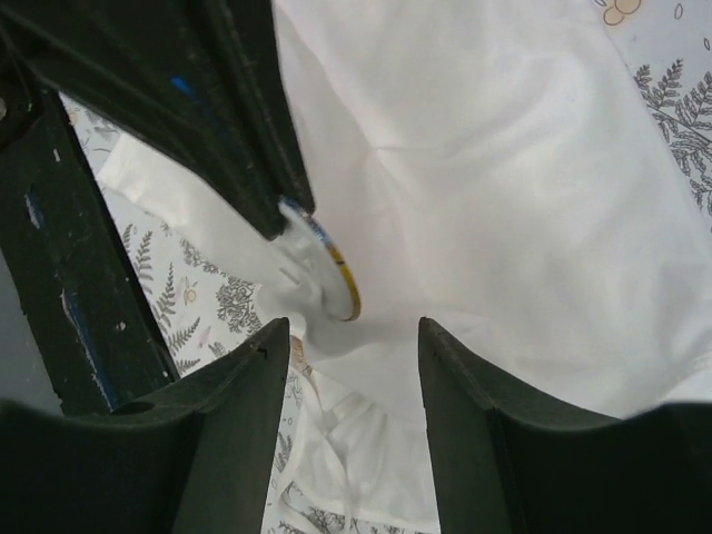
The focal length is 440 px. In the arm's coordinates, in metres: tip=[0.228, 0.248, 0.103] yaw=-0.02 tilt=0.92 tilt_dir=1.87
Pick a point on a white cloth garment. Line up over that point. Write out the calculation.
White cloth garment: pixel (503, 199)
Where the gripper would land: (418, 306)
Offset right in the image ≈ 0.043 m
Offset up in the image ≈ 0.053 m
Image right, in the arm's axes = (cos(yaw), sin(yaw)) = (cos(-0.02), sin(-0.02)) = (1.000, -0.020)
Image up, in the arm's axes = (-sin(yaw), cos(yaw)) = (0.020, 1.000)
Move = offset right × image right + offset up × image up = 0.043 × (1.000, -0.020) + 0.053 × (0.020, 1.000) = (0.044, 0.052) m
Goal = tip + move = (0.228, 0.248) + (0.044, 0.052) = (0.272, 0.300) m
Length of the move = √(0.044² + 0.052²) = 0.068 m
Already lined up (within 0.02 m)? 0.068 ≥ 0.02, so no
